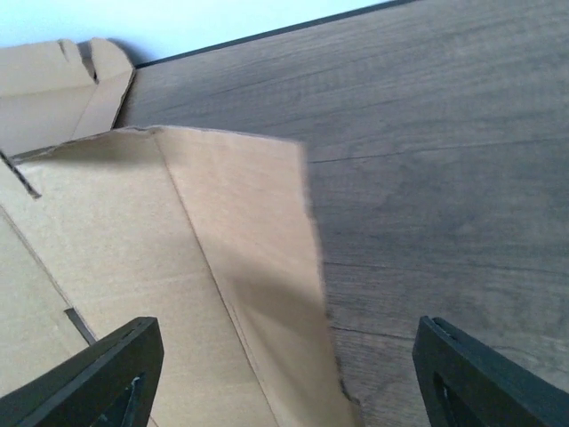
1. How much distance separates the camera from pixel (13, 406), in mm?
54 millimeters from the camera.
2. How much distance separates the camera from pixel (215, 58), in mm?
387 millimeters from the camera.
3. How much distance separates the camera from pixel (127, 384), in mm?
76 millimeters from the camera.
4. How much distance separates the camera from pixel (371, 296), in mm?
204 millimeters from the camera.
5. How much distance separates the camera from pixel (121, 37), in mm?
437 millimeters from the camera.
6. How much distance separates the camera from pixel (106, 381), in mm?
67 millimeters from the camera.
